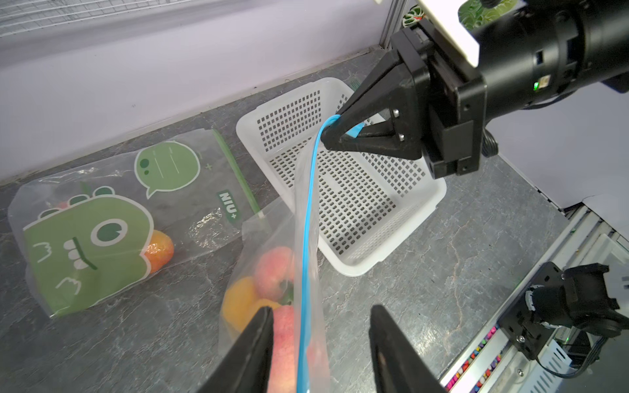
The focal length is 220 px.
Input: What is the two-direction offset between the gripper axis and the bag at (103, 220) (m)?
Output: In the end effector's frame, pointing the fingers straight at the bag at (103, 220) calls for a shift of 0.338 m to the left and 0.104 m down.
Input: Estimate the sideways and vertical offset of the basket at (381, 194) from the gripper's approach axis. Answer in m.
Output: The in-plane displacement from the gripper axis to the basket at (381, 194) amounts to 0.145 m to the right and 0.139 m down.
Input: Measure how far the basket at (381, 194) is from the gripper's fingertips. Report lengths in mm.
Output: 432 mm in a straight line.
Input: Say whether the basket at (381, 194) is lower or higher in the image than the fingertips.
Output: The basket at (381, 194) is higher in the image.
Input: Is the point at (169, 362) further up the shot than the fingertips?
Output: No.
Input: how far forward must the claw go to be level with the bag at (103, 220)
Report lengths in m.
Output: I'd say 0.231 m.
